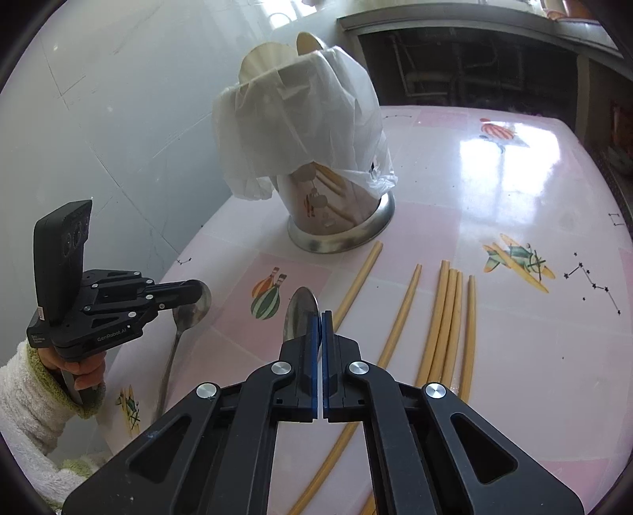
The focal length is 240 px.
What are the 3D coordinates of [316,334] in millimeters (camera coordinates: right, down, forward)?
(-3, 31, 100)

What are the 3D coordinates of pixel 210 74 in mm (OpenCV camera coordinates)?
(-296, -490, 448)

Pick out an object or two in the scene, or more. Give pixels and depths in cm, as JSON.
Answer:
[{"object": "utensil holder", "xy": [336, 210], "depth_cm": 20.4}, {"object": "chopsticks", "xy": [447, 317], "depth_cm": 15.0}]

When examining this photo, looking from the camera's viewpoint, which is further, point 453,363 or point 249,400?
point 453,363

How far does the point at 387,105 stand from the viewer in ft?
3.672

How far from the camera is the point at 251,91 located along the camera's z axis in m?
0.121

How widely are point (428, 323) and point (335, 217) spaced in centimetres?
11.6

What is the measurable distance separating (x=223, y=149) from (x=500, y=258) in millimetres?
235

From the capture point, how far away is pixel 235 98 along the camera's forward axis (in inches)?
4.98

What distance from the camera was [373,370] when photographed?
7.5cm

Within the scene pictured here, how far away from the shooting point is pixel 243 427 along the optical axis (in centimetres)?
5.0

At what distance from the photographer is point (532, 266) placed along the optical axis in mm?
146

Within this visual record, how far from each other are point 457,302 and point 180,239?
0.614 m

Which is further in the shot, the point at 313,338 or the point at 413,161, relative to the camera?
the point at 413,161

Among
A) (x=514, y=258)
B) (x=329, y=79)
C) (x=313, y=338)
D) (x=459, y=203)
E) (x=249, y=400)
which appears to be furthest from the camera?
(x=459, y=203)

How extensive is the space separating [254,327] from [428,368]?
0.482 ft

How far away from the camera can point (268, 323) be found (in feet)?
0.664

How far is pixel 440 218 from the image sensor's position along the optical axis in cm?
21.1
